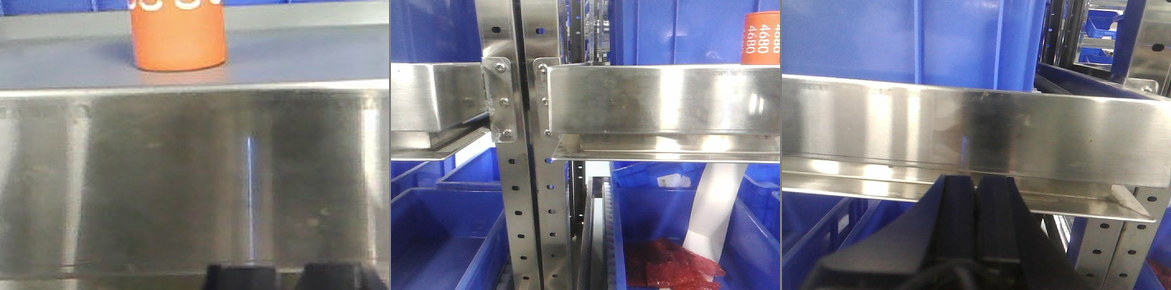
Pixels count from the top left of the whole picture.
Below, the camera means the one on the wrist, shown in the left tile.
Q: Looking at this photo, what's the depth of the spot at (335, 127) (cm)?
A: 21.0 centimeters.
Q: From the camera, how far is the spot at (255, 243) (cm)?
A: 23.1 centimeters.
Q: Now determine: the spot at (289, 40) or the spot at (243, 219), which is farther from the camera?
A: The spot at (289, 40).
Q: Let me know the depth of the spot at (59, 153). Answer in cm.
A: 23.2 centimeters.
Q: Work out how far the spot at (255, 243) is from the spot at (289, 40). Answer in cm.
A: 20.4 centimeters.
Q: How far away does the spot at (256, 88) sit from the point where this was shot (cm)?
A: 21.0 centimeters.
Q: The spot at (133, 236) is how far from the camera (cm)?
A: 23.5 centimeters.
